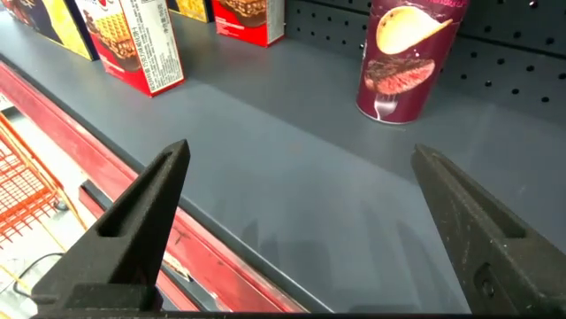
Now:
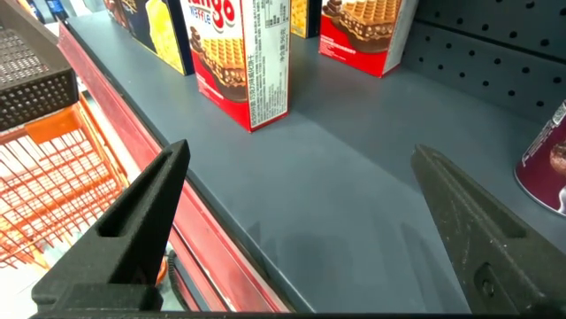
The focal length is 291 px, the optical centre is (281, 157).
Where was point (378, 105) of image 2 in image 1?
[262, 67]
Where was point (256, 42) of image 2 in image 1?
[136, 15]
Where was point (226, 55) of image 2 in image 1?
[115, 30]
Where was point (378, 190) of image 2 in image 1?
[256, 124]
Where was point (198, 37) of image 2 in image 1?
[91, 19]
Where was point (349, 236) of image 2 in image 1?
[230, 156]
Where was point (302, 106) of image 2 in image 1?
[200, 74]
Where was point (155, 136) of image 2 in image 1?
[67, 111]
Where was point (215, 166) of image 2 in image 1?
[121, 124]
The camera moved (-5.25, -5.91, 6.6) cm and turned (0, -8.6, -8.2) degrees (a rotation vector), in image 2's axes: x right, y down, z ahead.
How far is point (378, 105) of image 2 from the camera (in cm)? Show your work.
Same point in image 1: (262, 67)
Lens distortion: small
Without the rotation = (262, 67) rotated by (0, 8.6, 8.2) degrees = (319, 68)
Parallax in x = 319 - 378 = -59 px
Pixels from centre = 319 - 281 = 38 px
Depth = (focal length * move right - pixels from centre * move ahead) / parallax = (291 * (-5.25) - 38 * 6.6) / (-59) = (-1527.75 - 250.8) / (-59) = -1778.55 / (-59) = 30.1 cm
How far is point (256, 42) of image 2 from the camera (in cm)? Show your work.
Same point in image 1: (136, 15)
Lens distortion: small
Without the rotation = (136, 15) rotated by (0, 8.6, 8.2) degrees = (207, 8)
Parallax in x = 207 - 256 = -49 px
Pixels from centre = 207 - 281 = -74 px
Depth = (focal length * move right - pixels from centre * move ahead) / parallax = (291 * (-5.25) - (-74) * 6.6) / (-49) = (-1527.75 - (-488.4)) / (-49) = -1039.35 / (-49) = 21.2 cm
